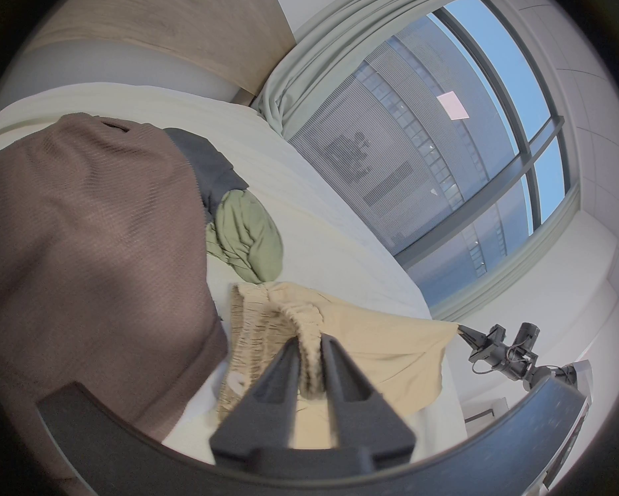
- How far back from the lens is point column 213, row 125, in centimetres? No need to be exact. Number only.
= 34
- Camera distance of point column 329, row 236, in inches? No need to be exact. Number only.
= 18
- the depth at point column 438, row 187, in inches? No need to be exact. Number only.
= 43
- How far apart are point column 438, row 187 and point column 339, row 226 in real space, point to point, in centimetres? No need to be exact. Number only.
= 110
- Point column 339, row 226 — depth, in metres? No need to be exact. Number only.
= 0.59
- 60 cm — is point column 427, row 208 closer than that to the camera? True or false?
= false
